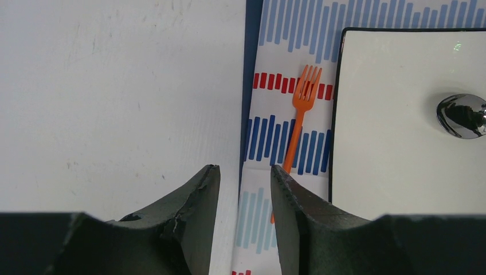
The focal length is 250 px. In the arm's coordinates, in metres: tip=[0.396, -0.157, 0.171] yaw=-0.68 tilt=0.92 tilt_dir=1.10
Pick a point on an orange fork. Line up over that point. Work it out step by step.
Orange fork: pixel (306, 89)
Going straight down, the gripper lands at: (277, 158)
Gap right in the picture ≈ 0.031 m
Gap up in the picture ≈ 0.076 m
Picture right, in the arm's axes = (cos(yaw), sin(yaw)) = (cos(-0.68), sin(-0.68)) = (0.778, -0.629)
Picture up, in the arm's axes = (-sin(yaw), cos(yaw)) = (0.629, 0.778)
Move = gap right * picture right + gap up * picture up = 0.031 * (0.778, -0.629) + 0.076 * (0.629, 0.778) = (0.072, 0.040) m
Goal = tip + move = (0.396, -0.157) + (0.072, 0.040) = (0.468, -0.117) m
Distance to move = sqrt(0.072^2 + 0.040^2) = 0.082 m
Lined up to begin with (within 0.02 m)? 0.082 >= 0.02, so no
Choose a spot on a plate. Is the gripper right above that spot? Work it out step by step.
Plate: pixel (407, 170)
Going straight down, the gripper lands at: (277, 158)
Gap right in the picture ≈ 0.134 m
Gap up in the picture ≈ -0.011 m
Picture right, in the arm's axes = (cos(yaw), sin(yaw)) = (cos(-0.68), sin(-0.68)) = (0.778, -0.629)
Picture up, in the arm's axes = (-sin(yaw), cos(yaw)) = (0.629, 0.778)
Move = gap right * picture right + gap up * picture up = 0.134 * (0.778, -0.629) + (-0.011) * (0.629, 0.778) = (0.097, -0.093) m
Goal = tip + move = (0.396, -0.157) + (0.097, -0.093) = (0.493, -0.250) m
Distance to move = sqrt(0.097^2 + (-0.093)^2) = 0.134 m
Lined up (within 0.02 m)? 0.134 >= 0.02, so no
